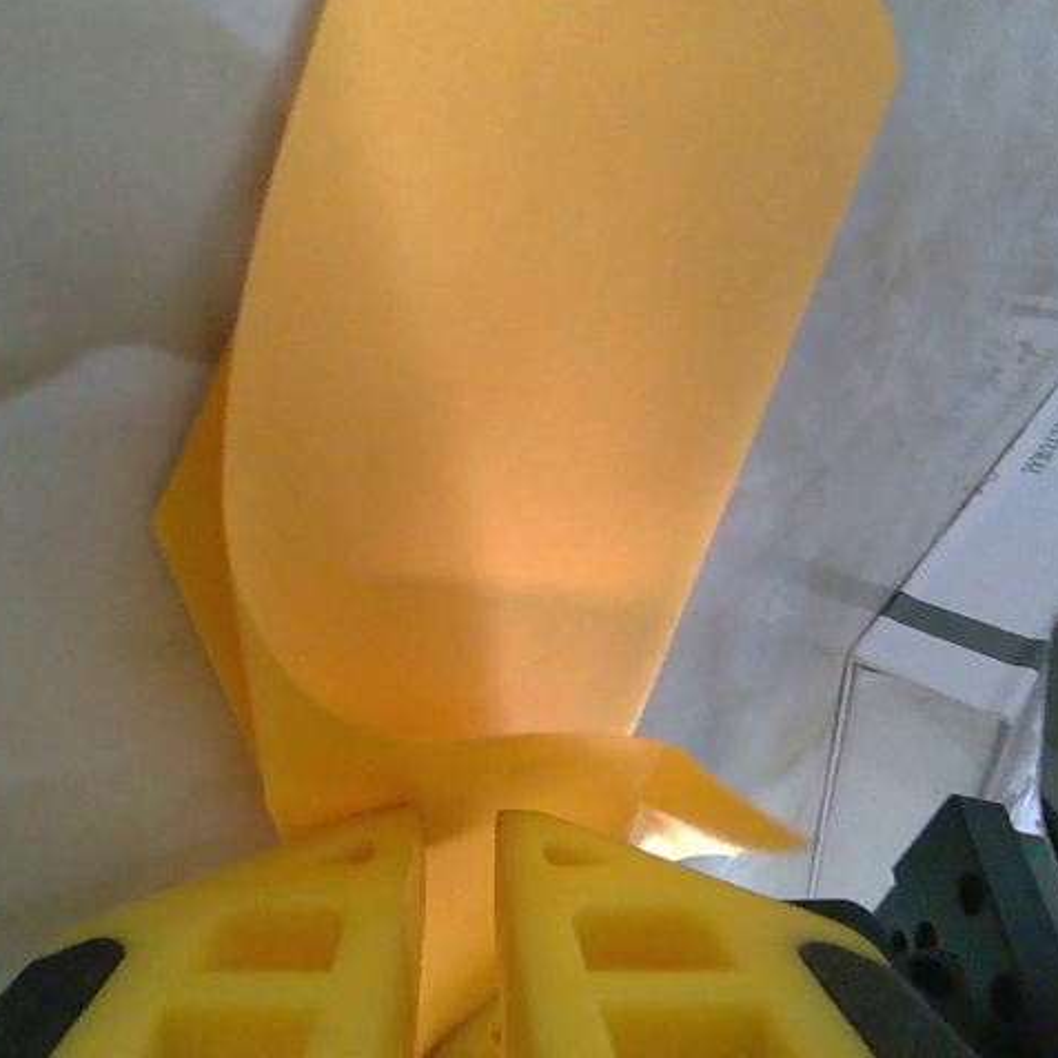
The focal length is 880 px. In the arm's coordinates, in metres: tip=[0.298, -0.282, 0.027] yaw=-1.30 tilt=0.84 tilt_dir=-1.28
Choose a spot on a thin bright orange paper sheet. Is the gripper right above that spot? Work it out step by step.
Thin bright orange paper sheet: at (553, 214)
Going straight down, the gripper lands at: (434, 833)
Offset right in the image ≈ 0.026 m
Offset up in the image ≈ 0.062 m
Image right, in the arm's axes = (cos(yaw), sin(yaw)) = (cos(-1.30), sin(-1.30)) = (0.267, -0.964)
Image up, in the arm's axes = (-sin(yaw), cos(yaw)) = (0.964, 0.267)
Move = offset right × image right + offset up × image up = 0.026 × (0.267, -0.964) + 0.062 × (0.964, 0.267) = (0.067, -0.009) m
Goal = tip + move = (0.298, -0.282) + (0.067, -0.009) = (0.365, -0.291) m
Distance to move = √(0.067² + (-0.009)²) = 0.068 m
Lined up (within 0.02 m)? 0.068 ≥ 0.02, so no
